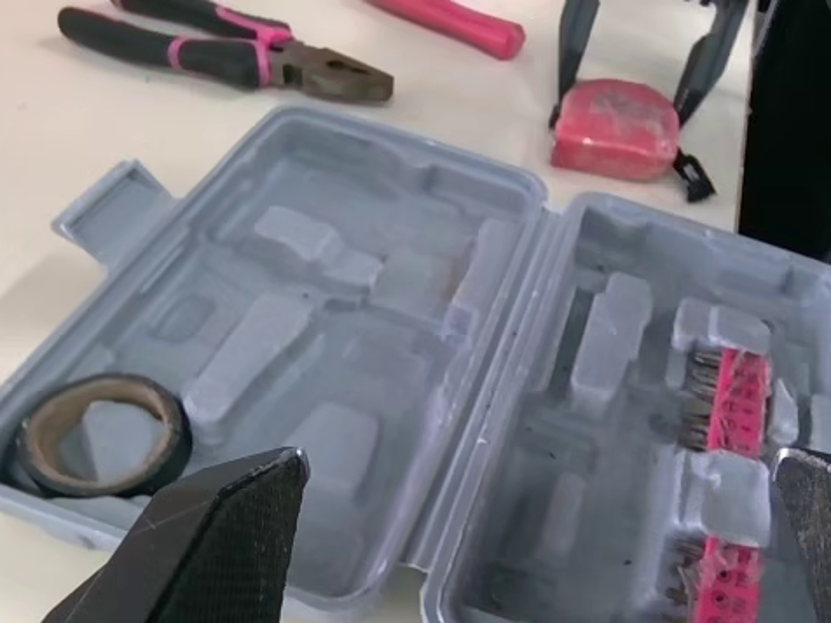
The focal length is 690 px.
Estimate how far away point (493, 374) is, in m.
0.22
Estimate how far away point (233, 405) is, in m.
0.20
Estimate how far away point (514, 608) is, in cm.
18.4
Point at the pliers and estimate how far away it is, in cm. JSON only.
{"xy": [255, 53], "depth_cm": 31.5}
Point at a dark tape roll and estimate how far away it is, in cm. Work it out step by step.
Pixel: (61, 409)
Endpoints: (18, 435), (191, 435)
Apparent size = 191 - 18 = 173 px
Real size ~ 4.5 cm
Distance = focal length * real size / apparent size = 690 * 4.5 / 173 = 17.9 cm
